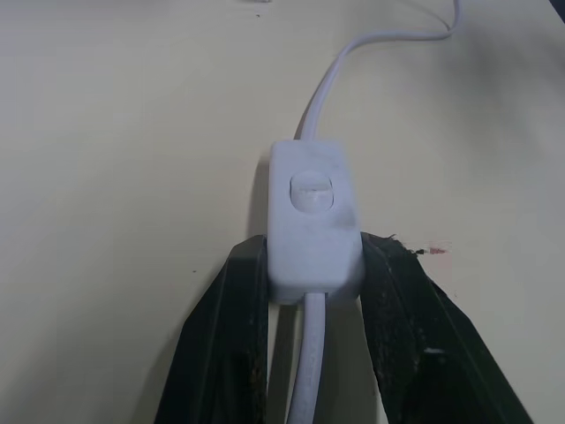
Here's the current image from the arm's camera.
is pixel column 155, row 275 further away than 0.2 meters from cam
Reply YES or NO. NO
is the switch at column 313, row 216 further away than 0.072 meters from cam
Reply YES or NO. YES
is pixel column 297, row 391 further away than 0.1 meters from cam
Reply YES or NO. NO
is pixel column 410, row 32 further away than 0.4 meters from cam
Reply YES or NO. NO
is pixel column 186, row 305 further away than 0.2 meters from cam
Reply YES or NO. NO
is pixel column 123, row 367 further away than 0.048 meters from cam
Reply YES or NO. YES
